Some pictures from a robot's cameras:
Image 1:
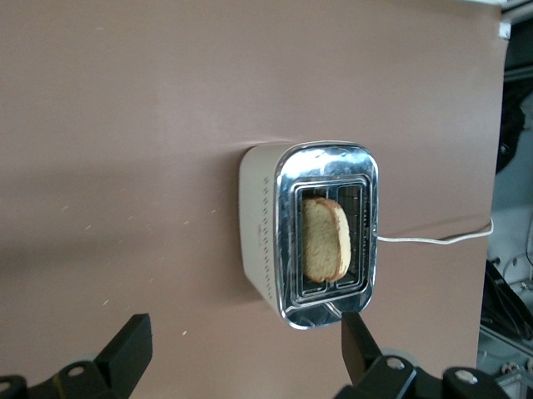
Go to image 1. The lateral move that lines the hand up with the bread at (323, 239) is 81 mm to the right.
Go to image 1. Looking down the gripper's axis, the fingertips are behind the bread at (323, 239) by 233 mm.
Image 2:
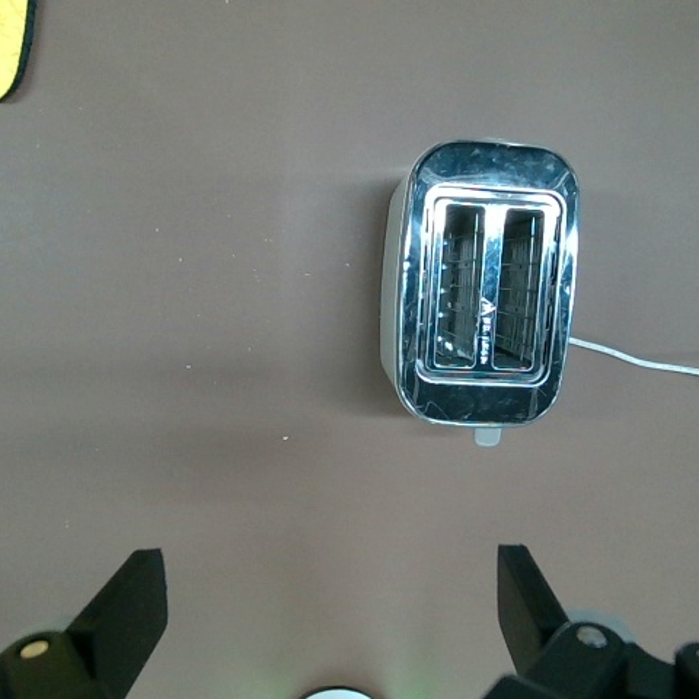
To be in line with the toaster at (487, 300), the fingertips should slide 115 mm to the right.
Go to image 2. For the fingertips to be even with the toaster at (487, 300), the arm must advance 330 mm.
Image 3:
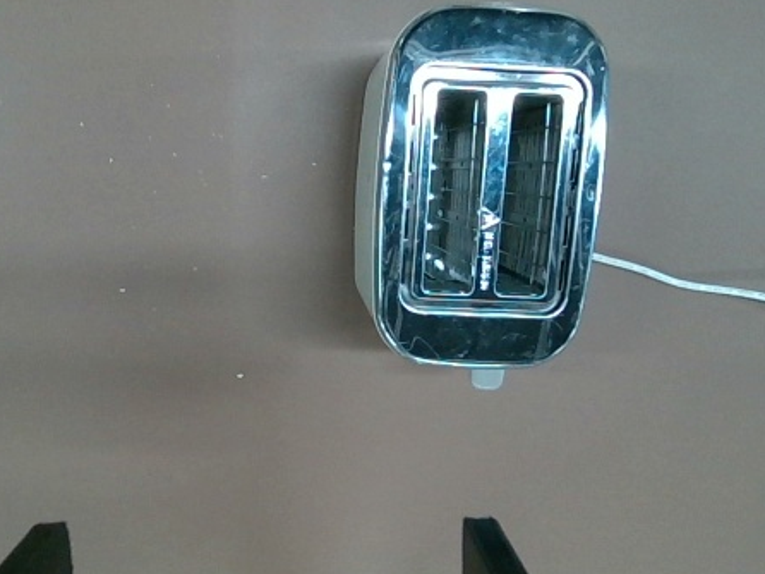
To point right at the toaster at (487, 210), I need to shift 135 mm to the right and 80 mm up.
